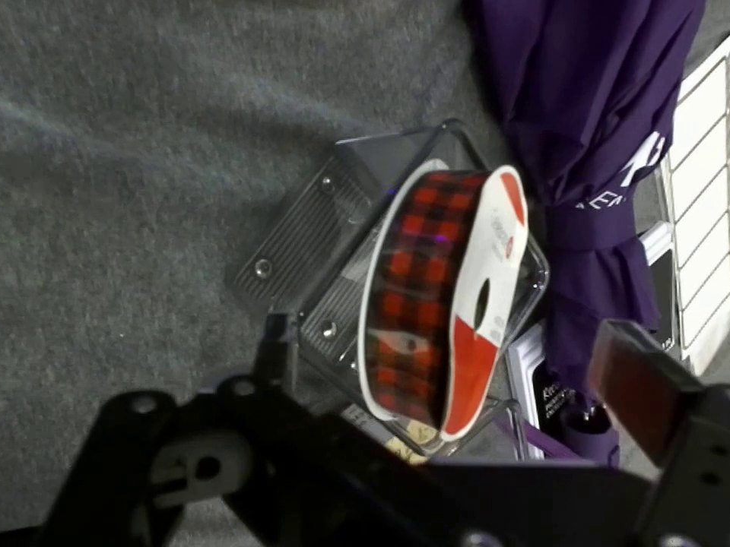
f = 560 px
How far away does the spot at pixel (77,209) sit from the point where this was shot (mm)?

196

Compute the depth of the spool in camera coordinates. In mm, please.

163

